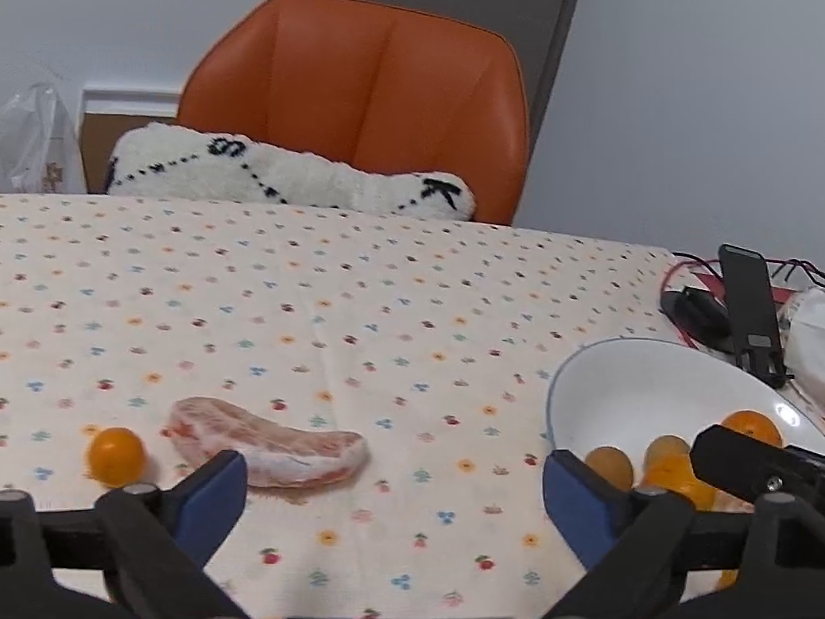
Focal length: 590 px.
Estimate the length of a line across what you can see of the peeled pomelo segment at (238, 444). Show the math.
Physical size ≈ 8.7 cm
Endpoints: (166, 426), (358, 474)
Size in the image = √((358 - 166)² + (474 - 426)²) = 198 px
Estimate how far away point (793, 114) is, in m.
0.889
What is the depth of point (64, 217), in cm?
39.9
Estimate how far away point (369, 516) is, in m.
0.243
